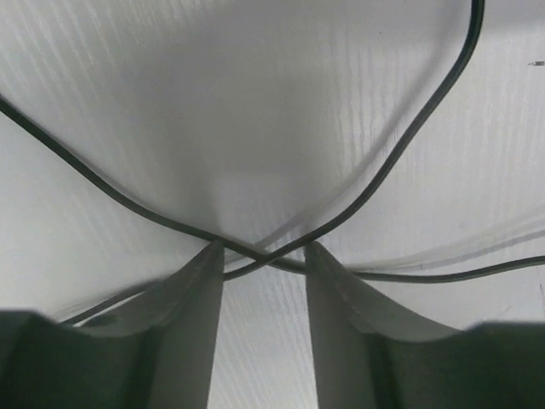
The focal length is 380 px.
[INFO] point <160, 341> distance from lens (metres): 0.06
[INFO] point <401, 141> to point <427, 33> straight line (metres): 0.03
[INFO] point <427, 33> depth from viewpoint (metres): 0.12
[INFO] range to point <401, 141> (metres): 0.13
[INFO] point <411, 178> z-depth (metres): 0.14
